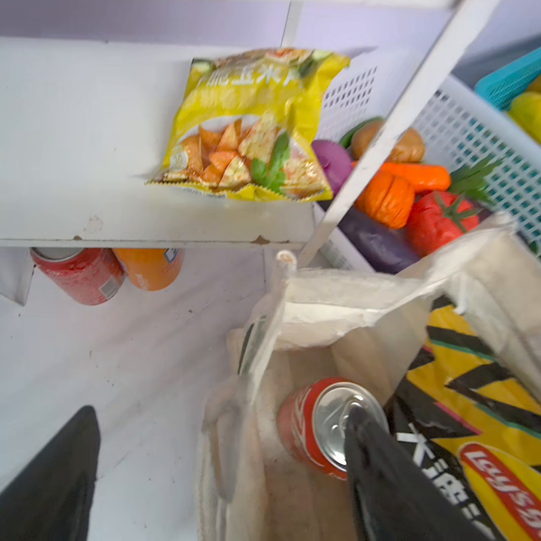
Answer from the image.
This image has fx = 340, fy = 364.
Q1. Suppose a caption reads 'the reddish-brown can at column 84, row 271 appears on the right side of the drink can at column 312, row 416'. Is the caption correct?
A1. no

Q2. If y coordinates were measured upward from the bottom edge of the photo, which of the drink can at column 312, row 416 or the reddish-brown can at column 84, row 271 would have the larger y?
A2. the reddish-brown can

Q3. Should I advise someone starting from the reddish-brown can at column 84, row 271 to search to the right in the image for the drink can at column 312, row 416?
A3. yes

